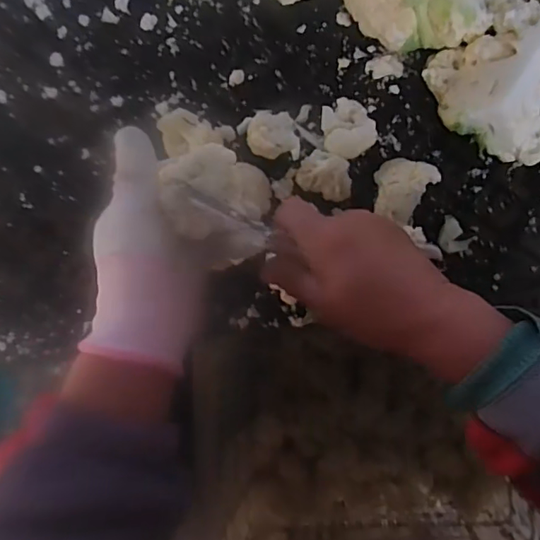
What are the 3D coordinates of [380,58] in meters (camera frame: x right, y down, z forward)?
(0.093, -0.178, 0.429)

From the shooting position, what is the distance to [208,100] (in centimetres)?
44.3

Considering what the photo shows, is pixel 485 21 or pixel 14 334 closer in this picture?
pixel 485 21

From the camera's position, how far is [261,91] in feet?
1.440

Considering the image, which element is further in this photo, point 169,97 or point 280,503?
point 280,503

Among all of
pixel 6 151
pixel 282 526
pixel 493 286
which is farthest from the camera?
pixel 282 526

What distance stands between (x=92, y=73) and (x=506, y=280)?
38.6cm

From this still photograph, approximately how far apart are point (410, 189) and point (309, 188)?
7.9 cm

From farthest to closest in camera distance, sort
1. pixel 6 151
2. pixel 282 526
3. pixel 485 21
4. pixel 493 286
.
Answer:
pixel 282 526
pixel 6 151
pixel 493 286
pixel 485 21

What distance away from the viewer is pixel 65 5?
0.464 meters

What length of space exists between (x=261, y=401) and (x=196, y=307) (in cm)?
38.7

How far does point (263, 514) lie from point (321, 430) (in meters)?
0.122

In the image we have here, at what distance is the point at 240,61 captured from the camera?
0.444 meters

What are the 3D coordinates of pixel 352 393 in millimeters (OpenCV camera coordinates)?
(108, 158, 691)

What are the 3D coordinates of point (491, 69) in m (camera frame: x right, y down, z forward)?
(0.163, -0.147, 0.366)

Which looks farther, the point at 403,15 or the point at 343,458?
the point at 343,458

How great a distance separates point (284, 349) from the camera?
72.0 cm

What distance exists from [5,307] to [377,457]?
19.00 inches

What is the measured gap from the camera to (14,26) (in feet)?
1.528

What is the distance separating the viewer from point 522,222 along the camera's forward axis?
0.417 meters

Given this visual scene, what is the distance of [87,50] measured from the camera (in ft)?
1.501

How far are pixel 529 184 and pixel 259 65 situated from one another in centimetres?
24.7

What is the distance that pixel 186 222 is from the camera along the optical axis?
330 millimetres
